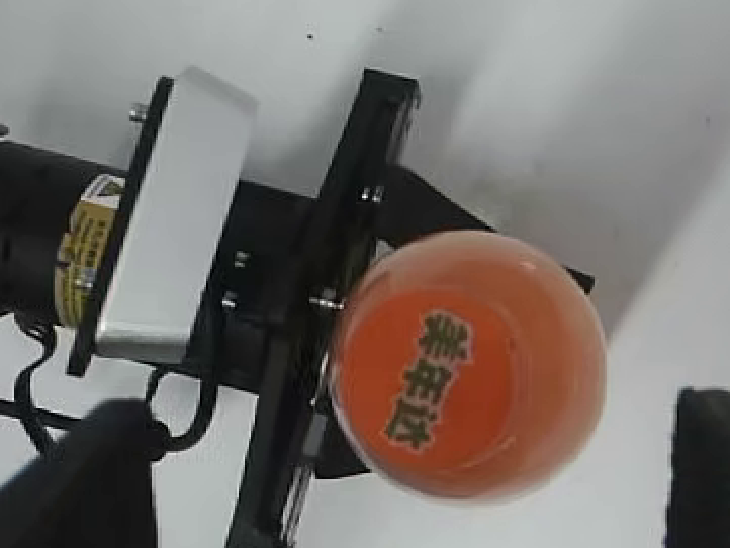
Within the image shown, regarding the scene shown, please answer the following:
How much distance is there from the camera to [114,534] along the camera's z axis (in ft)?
0.35

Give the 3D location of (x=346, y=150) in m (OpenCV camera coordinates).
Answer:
(-0.006, -0.039, 0.314)

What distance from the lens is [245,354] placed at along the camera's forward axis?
0.976 feet

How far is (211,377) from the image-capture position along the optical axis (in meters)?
0.30

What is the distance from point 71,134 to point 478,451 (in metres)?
0.32

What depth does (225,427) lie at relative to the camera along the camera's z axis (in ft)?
1.33

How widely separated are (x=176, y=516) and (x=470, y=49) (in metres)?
0.22

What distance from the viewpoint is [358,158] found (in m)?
0.31

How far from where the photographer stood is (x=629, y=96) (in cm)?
37.2

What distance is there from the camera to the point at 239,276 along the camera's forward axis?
288 mm

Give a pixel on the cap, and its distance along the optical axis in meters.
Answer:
(451,367), 0.152 meters

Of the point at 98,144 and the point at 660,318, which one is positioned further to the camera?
the point at 98,144

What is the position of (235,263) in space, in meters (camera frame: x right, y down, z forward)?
(-0.037, -0.003, 0.289)

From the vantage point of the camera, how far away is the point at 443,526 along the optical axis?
38.5 centimetres

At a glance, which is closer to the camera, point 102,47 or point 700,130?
point 700,130

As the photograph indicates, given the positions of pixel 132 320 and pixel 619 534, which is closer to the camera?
pixel 132 320

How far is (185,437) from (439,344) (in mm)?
195

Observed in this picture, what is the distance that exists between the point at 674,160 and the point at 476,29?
9.2 cm
